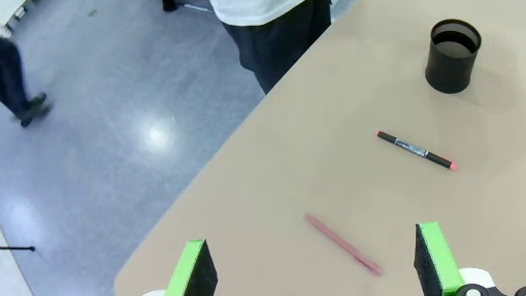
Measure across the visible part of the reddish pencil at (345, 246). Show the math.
True size ≈ 14.3 cm
Edges: (305, 215), (381, 274)
Apparent size = sqrt((381 - 305)^2 + (274 - 215)^2) = 96 px
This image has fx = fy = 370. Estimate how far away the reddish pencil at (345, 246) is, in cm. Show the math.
Distance from the camera = focal length * true size / apparent size = 370 * 14.3 / 96 = 55.1 cm
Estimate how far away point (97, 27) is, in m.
2.419
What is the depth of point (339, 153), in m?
0.598
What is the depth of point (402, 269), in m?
0.498
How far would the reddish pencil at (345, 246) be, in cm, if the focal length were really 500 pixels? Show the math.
Distance from the camera = focal length * true size / apparent size = 500 * 14.3 / 96 = 74.5 cm
